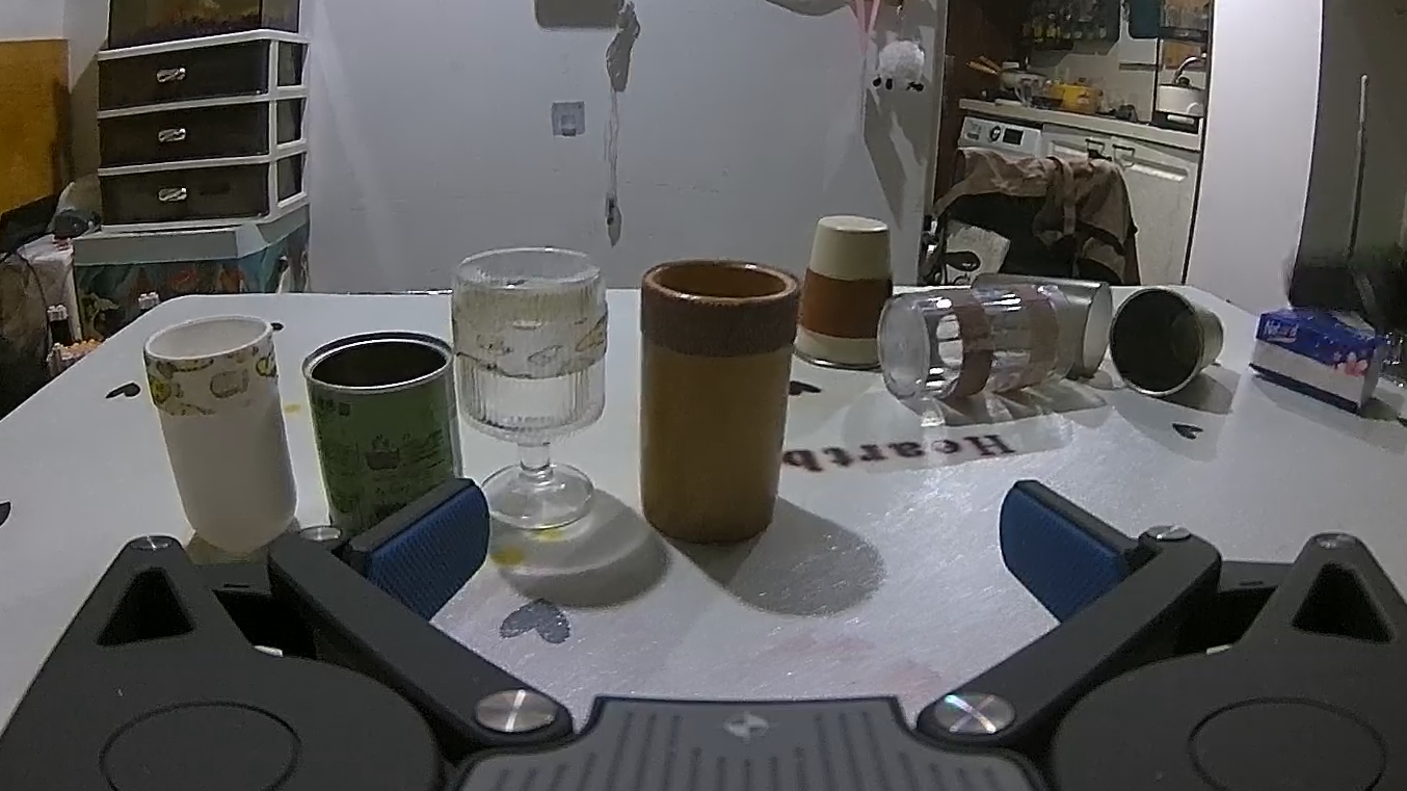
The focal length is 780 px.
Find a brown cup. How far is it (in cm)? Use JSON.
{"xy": [720, 323], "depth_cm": 32.5}
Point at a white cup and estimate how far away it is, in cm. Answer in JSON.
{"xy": [212, 374], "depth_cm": 26.9}
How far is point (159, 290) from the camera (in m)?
0.902
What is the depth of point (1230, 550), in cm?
34.1
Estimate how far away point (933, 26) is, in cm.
133.4
